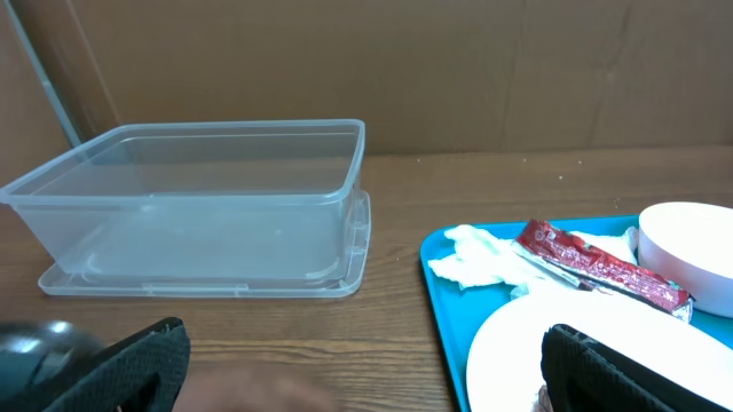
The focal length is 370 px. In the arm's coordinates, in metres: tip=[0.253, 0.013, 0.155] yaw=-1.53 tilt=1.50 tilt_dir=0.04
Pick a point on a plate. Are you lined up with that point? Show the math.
Plate: pixel (647, 335)
Going straight down, the gripper lands: below the image
Gap right in the image ~ 0.196 m
Gap up in the image ~ 0.117 m
Image right, in the arm's axes = (cos(yaw), sin(yaw)) = (cos(-1.53), sin(-1.53)) = (0.041, -0.999)
Image up, in the arm's axes = (-sin(yaw), cos(yaw)) = (0.999, 0.041)
Move = gap right * image right + gap up * image up = 0.196 * (0.041, -0.999) + 0.117 * (0.999, 0.041) = (0.125, -0.191) m
New position = tip + move = (0.253, 0.013) + (0.125, -0.191) = (0.378, -0.178) m
Distance to move = sqrt(0.125**2 + (-0.191)**2) = 0.228 m
Lined up (within 0.02 m)? 0.228 >= 0.02, so no
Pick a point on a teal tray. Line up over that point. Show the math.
Teal tray: pixel (464, 308)
Going straight down, the gripper lands: below the image
Gap right in the image ~ 0.077 m
Gap up in the image ~ 0.163 m
Image right, in the arm's axes = (cos(yaw), sin(yaw)) = (cos(-1.53), sin(-1.53)) = (0.041, -0.999)
Image up, in the arm's axes = (-sin(yaw), cos(yaw)) = (0.999, 0.041)
Move = gap right * image right + gap up * image up = 0.077 * (0.041, -0.999) + 0.163 * (0.999, 0.041) = (0.166, -0.070) m
New position = tip + move = (0.253, 0.013) + (0.166, -0.070) = (0.419, -0.057) m
Distance to move = sqrt(0.166**2 + (-0.070)**2) = 0.180 m
Lined up already (within 0.02 m)? 0.180 >= 0.02, so no
